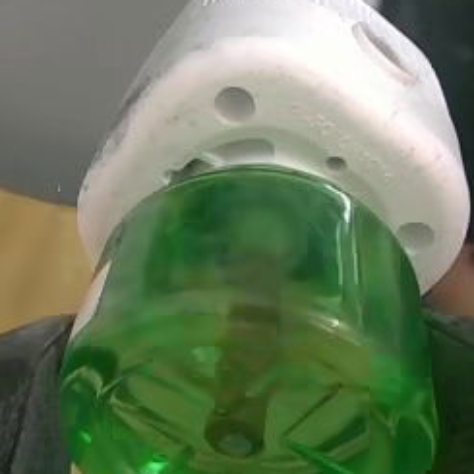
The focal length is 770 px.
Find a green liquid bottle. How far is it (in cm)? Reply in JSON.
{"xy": [246, 395], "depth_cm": 7.7}
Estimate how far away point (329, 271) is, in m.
0.077
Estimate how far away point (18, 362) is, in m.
0.079
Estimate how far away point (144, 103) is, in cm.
9.2
